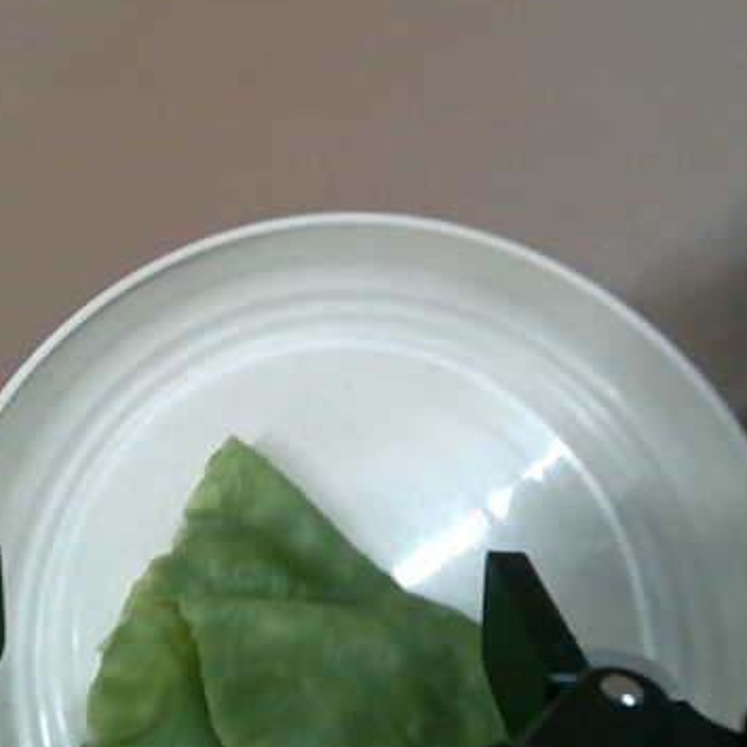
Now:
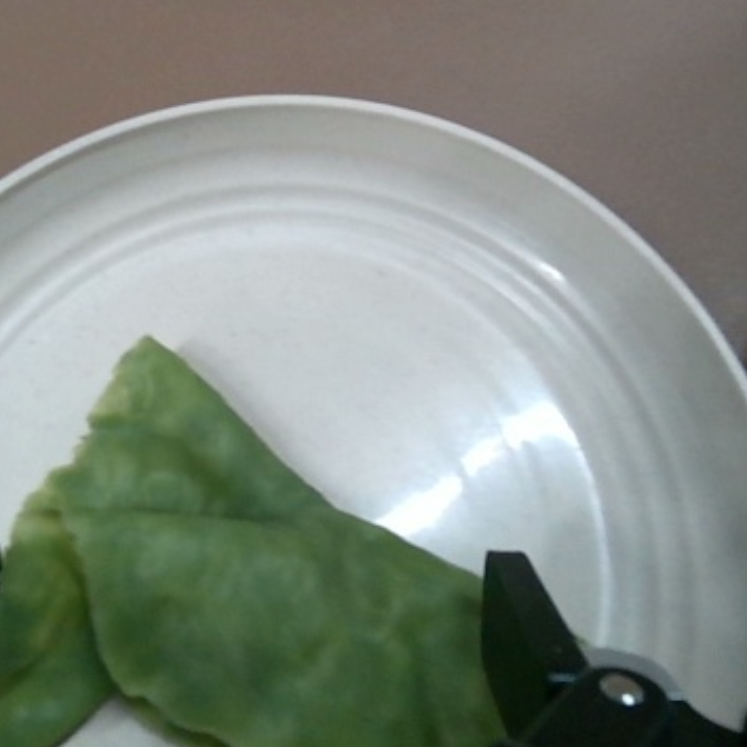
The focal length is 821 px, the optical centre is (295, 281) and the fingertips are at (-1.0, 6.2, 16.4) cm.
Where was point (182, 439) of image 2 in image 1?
[269, 531]
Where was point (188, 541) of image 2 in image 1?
[287, 624]
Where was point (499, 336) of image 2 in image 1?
[536, 420]
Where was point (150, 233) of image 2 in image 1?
[224, 336]
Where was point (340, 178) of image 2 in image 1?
[392, 284]
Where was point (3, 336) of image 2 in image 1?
[98, 436]
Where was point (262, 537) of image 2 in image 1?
[349, 619]
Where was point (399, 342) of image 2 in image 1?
[449, 430]
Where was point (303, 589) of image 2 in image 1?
[388, 665]
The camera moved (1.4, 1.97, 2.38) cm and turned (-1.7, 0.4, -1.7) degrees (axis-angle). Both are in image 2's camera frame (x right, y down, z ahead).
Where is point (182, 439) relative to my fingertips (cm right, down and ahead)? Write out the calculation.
Same point in image 1: (269, 531)
Lens distortion: small
Corrected for the turn = (269, 531) rotated by (1.7, -0.4, 1.7) degrees = (257, 504)
Shift in x = 257 - 182 = 75 px
Pixels from centre = 257 - 295 = -38 px
Depth = (focal length * move right - pixels from centre * move ahead) / shift = (821 * 1.4 - (-38) * 2.38) / 75 = (1149.4 - (-90.44)) / 75 = 1239.84 / 75 = 16.5 cm
Right of the camera = (x - centre x) * depth / focal length = (182 - 295) * 16.5 / 821 = -2.3 cm
Down from the camera = (y - centre y) * depth / focal length = (439 - 281) * 16.5 / 821 = 3.2 cm
From the fingertips = (right, down, depth) - fingertips = (-2.3, 3.2, 16.5) - (-1.0, 6.2, 16.4) = (-1.3, -3.0, 0.1) cm
Between the fingers? no
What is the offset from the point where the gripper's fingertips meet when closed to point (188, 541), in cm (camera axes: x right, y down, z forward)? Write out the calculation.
Same point in image 1: (287, 624)
Lens distortion: small
Corrected for the turn = (287, 624) rotated by (1.7, -0.4, 1.7) degrees = (272, 595)
Shift in x = 272 - 188 = 84 px
Pixels from centre = 272 - 295 = -23 px
Depth = (focal length * move right - pixels from centre * move ahead) / shift = (821 * 1.4 - (-23) * 2.38) / 84 = (1149.4 - (-54.74)) / 84 = 1204.14 / 84 = 14.3 cm
Right of the camera = (x - centre x) * depth / focal length = (188 - 295) * 14.3 / 821 = -1.9 cm
Down from the camera = (y - centre y) * depth / focal length = (541 - 281) * 14.3 / 821 = 4.5 cm
From the fingertips = (right, down, depth) - fingertips = (-1.9, 4.5, 14.3) - (-1.0, 6.2, 16.4) = (-0.9, -1.7, -2.1) cm
Between the fingers? no
